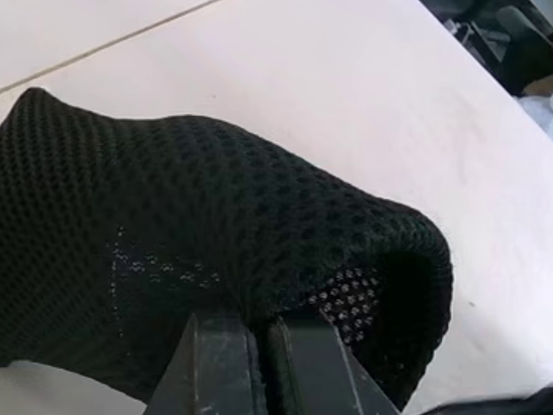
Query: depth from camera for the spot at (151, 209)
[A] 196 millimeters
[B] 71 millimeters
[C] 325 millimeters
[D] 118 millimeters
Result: [D] 118 millimeters
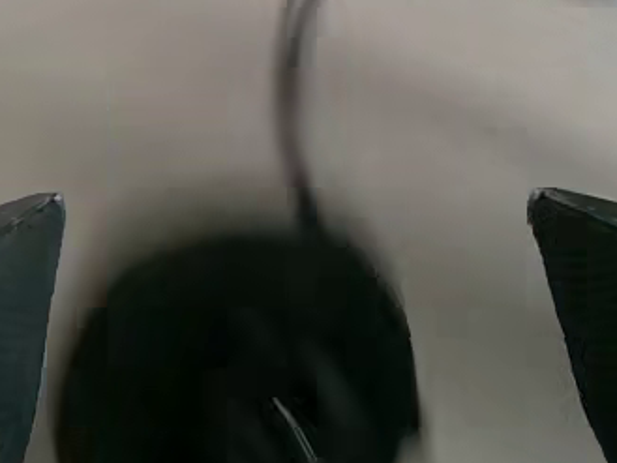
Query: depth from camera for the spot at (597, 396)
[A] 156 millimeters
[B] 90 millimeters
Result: [B] 90 millimeters
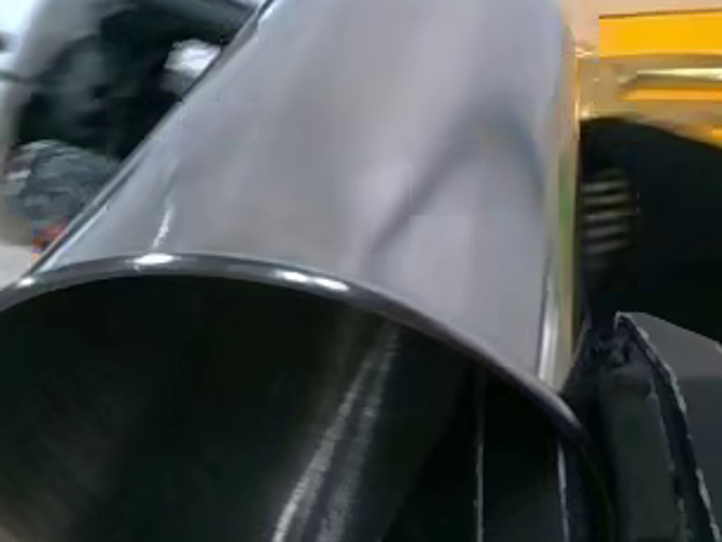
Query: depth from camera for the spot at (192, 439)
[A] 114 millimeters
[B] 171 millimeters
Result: [A] 114 millimeters
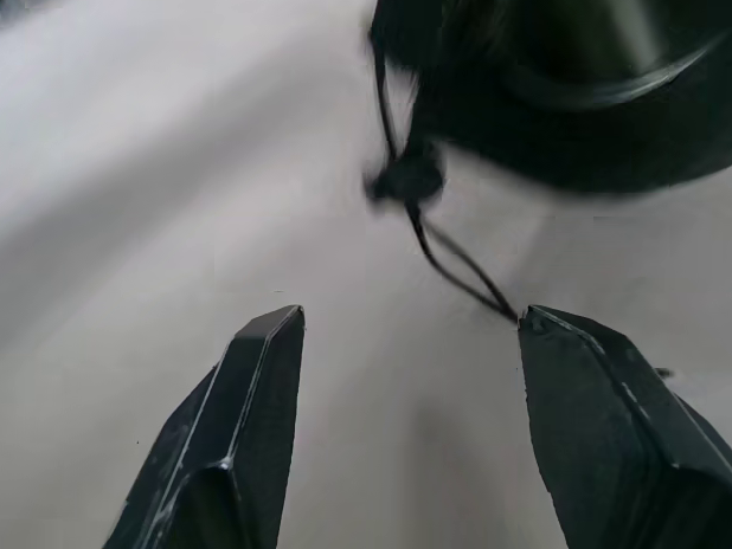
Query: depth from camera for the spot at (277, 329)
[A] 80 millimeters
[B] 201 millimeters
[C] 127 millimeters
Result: [A] 80 millimeters
